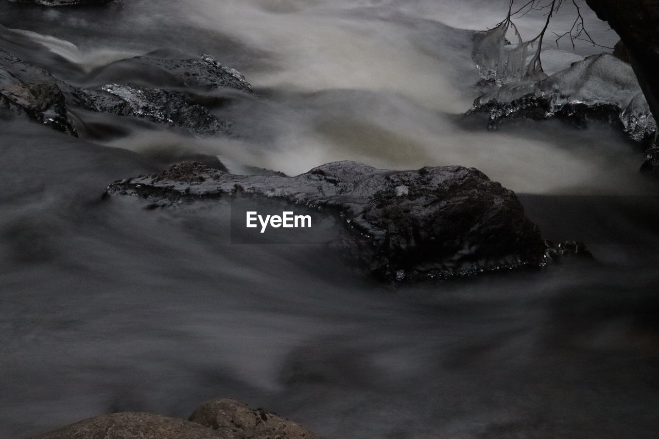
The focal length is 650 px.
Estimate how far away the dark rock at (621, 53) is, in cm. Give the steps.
Opposite edges: (619, 40), (629, 63)
Physical span ≈ 33.5 cm
Apparent span = √((629 - 619)² + (63 - 40)²) = 25 px
Depth = focal length × physical span / apparent span = 650 × 33.5 / 25 = 871.0 cm
